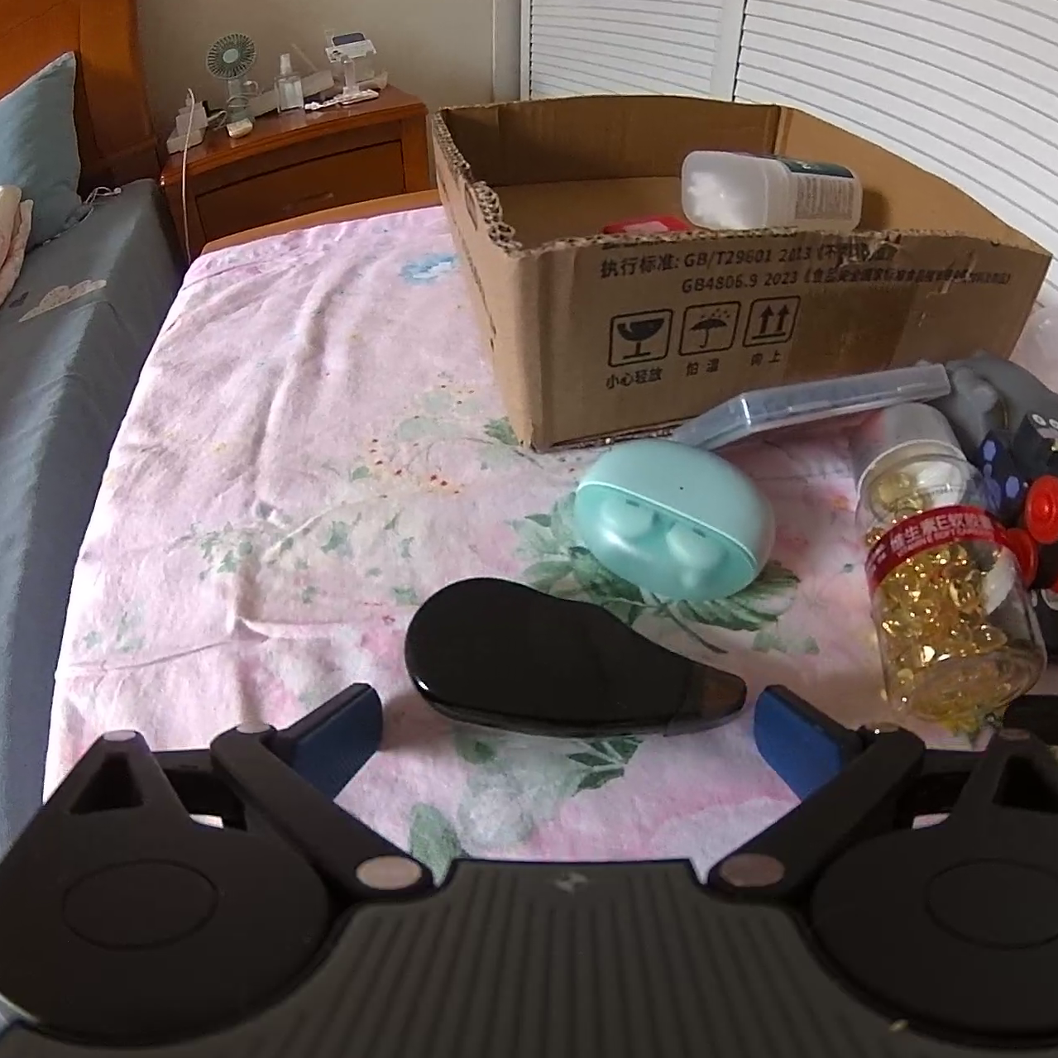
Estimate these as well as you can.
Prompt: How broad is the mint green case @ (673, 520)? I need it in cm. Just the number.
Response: 5.8

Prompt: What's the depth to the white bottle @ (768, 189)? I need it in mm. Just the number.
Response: 253

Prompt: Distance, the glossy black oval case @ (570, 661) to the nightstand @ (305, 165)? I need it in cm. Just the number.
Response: 105.7

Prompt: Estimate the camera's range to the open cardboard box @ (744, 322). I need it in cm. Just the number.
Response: 18.6

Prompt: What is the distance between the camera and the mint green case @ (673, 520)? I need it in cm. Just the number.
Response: 16.8

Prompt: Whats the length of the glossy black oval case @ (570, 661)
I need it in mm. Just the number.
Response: 88

